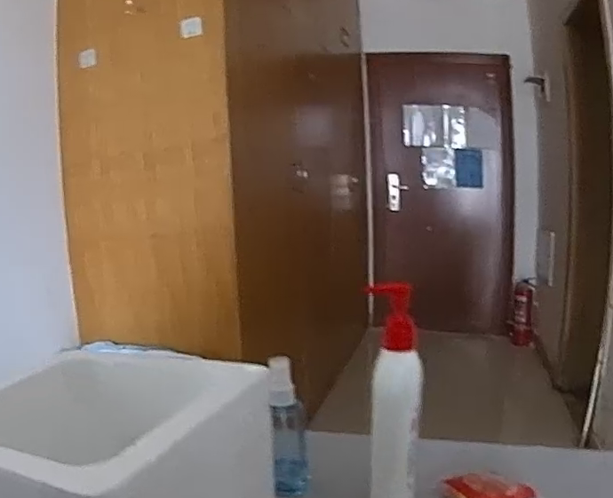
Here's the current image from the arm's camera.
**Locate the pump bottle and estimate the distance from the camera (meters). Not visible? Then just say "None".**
column 394, row 438, 0.4 meters

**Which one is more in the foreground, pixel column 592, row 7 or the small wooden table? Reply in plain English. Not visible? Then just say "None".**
None

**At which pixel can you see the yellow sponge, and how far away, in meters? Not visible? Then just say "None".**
None

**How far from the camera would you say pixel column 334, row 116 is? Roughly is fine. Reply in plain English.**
It's 2.8 meters away.

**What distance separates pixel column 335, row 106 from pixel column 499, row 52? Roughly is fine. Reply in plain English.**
1.6 meters

